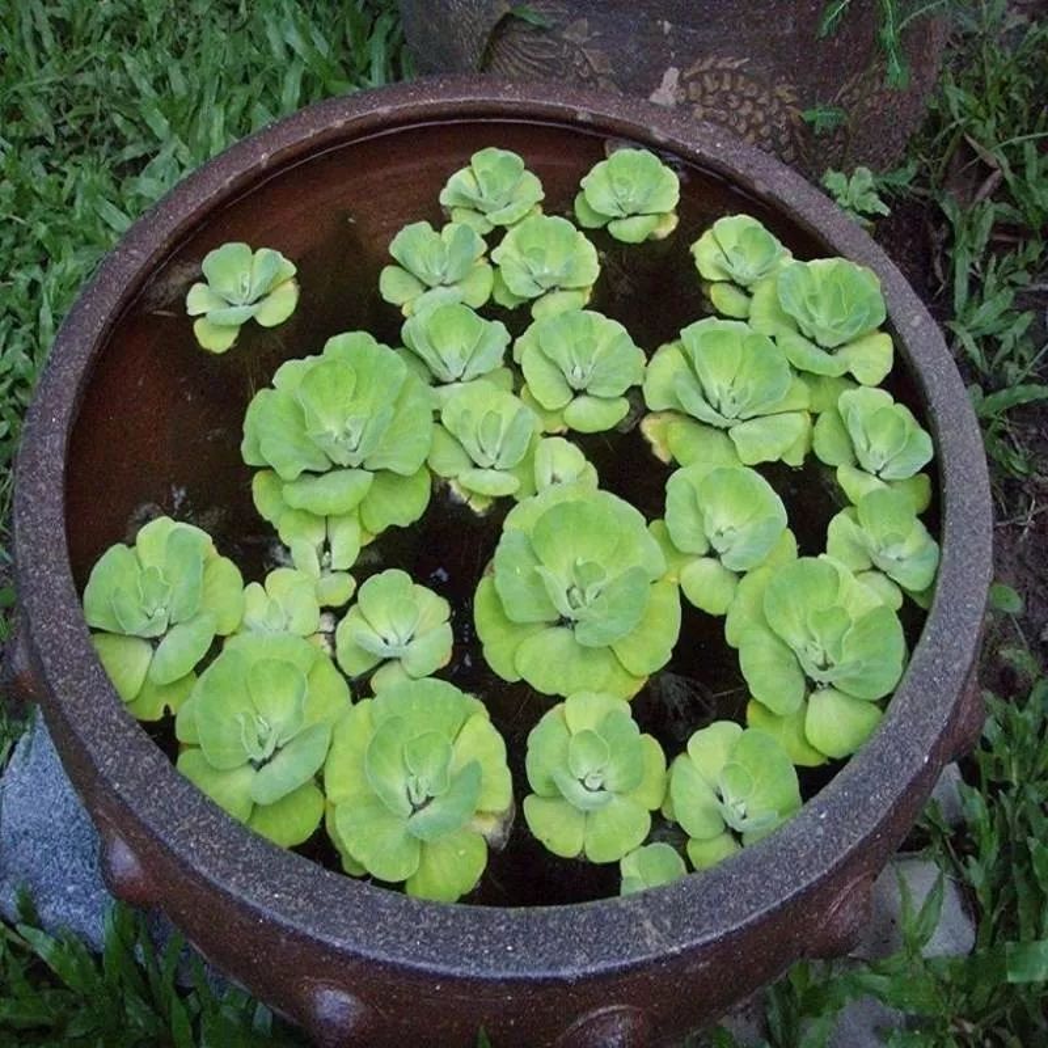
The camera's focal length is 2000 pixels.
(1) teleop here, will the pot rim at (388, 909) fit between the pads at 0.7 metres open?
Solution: yes
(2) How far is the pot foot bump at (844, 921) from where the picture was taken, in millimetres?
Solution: 1006 millimetres
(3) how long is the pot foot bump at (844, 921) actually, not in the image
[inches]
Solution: 1.9 inches
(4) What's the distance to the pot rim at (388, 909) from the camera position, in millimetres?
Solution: 948 millimetres
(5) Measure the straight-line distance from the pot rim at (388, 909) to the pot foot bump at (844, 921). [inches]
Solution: 9.2 inches
